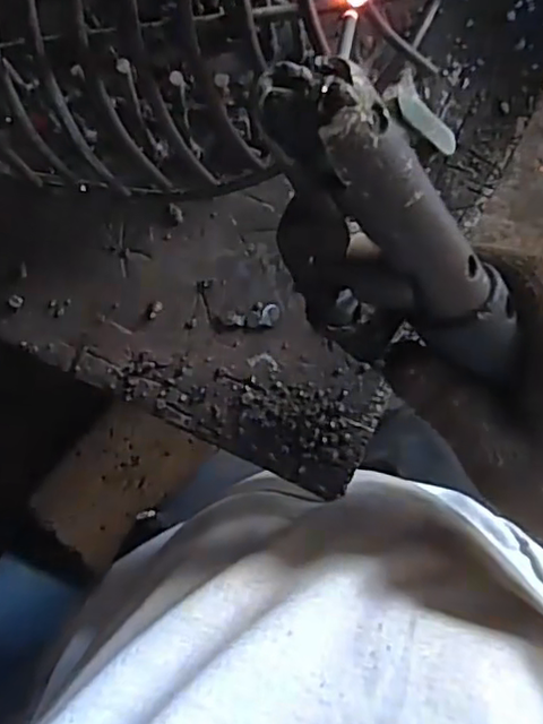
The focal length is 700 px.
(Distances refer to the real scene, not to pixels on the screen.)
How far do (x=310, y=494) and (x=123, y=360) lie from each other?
12.0cm

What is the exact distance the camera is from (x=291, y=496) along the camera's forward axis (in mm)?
377

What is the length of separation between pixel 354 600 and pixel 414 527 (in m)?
0.065

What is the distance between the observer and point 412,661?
27.8 centimetres

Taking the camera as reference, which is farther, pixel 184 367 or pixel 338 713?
pixel 184 367

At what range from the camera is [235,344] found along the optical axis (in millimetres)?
368

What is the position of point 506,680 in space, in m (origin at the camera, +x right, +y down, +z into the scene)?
(0.088, 0.119, 0.284)

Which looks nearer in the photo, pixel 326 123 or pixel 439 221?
pixel 326 123

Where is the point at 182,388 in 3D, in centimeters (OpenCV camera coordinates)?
(-4.7, 1.2, 36.8)

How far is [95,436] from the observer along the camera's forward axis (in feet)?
3.718

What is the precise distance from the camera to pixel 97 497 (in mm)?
1132

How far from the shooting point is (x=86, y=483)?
3.704 ft

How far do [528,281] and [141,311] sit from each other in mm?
190

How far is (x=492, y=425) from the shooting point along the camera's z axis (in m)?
0.276

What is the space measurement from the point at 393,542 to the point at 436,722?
7.7 centimetres

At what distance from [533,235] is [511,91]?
0.959 m

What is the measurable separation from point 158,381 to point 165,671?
0.485 feet

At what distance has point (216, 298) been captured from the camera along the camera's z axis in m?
0.365

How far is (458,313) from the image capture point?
0.838ft

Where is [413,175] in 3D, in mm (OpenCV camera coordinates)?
(44, -58, 215)

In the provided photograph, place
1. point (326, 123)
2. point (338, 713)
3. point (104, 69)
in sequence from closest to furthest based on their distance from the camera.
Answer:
point (326, 123)
point (338, 713)
point (104, 69)

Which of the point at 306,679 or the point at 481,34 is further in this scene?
the point at 481,34

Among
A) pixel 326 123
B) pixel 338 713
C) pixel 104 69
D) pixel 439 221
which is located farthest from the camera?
pixel 104 69
